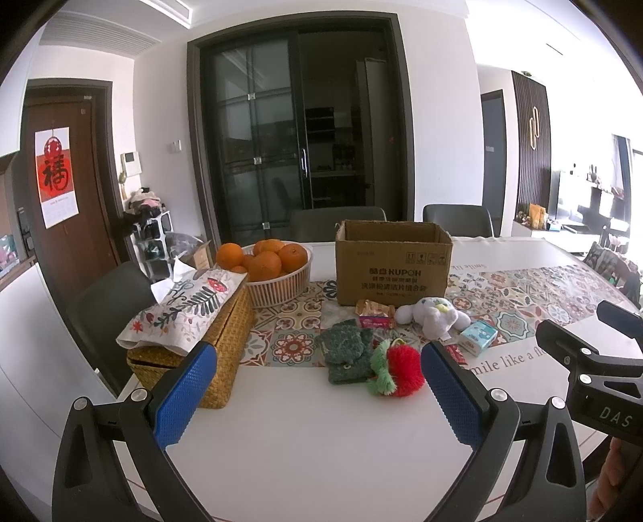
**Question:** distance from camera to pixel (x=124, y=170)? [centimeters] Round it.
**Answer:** 133 cm

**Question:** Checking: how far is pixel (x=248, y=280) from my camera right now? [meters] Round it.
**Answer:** 0.52 m

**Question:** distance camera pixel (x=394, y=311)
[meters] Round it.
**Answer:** 0.47 m

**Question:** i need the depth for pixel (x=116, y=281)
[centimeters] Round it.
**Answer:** 58 cm

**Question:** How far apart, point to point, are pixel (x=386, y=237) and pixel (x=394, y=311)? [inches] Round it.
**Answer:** 8 in

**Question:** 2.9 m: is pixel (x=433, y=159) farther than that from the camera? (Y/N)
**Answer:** N

